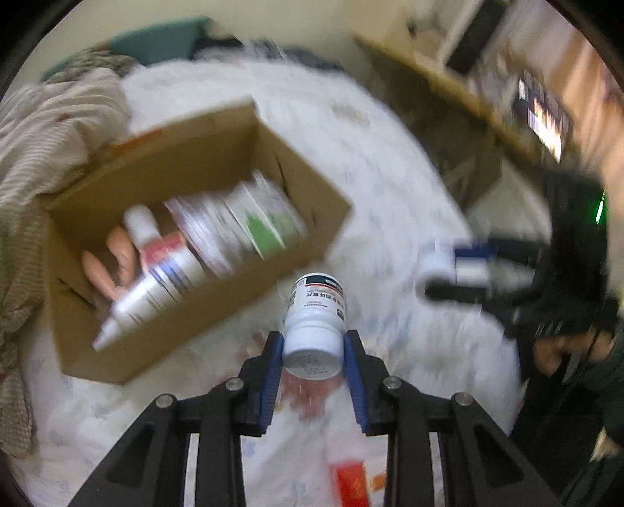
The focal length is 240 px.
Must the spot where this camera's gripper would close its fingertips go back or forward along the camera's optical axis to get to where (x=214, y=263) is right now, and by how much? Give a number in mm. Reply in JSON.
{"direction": "forward", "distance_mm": 45}

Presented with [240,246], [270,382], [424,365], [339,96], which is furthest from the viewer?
[339,96]

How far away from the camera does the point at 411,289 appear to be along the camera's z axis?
0.286 m

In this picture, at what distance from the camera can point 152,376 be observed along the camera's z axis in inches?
6.60

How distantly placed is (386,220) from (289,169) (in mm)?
167

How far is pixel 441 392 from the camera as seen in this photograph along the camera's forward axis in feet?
0.754

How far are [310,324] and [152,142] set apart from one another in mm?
244

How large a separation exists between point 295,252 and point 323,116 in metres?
0.403

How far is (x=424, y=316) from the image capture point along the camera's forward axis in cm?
27.2

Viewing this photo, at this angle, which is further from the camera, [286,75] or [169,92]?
[286,75]

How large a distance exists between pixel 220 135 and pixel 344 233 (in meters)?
0.199

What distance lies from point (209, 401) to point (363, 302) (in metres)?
0.214

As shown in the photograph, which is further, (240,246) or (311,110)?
(311,110)

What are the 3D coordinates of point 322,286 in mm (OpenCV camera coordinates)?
(6, 8, 137)

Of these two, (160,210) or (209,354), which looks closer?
(209,354)

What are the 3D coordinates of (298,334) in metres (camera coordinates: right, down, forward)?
(-0.007, 0.029, 0.110)

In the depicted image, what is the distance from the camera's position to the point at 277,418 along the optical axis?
18.1 cm

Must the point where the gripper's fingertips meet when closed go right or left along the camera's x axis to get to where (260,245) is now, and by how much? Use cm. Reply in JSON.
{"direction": "left", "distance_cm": 4.2}

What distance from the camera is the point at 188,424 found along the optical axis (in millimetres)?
61

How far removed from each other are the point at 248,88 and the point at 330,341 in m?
0.625

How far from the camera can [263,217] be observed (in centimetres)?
19.1

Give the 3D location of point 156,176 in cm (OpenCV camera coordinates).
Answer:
(-18.2, -11.3, 22.0)

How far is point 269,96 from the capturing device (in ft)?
1.462

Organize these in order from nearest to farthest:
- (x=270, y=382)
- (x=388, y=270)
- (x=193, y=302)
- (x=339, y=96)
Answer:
(x=270, y=382), (x=193, y=302), (x=388, y=270), (x=339, y=96)

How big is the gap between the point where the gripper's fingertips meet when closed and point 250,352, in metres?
0.101

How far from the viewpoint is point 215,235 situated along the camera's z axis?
0.174 metres

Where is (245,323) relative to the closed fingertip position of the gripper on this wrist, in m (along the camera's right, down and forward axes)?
(-0.063, 0.013, 0.086)
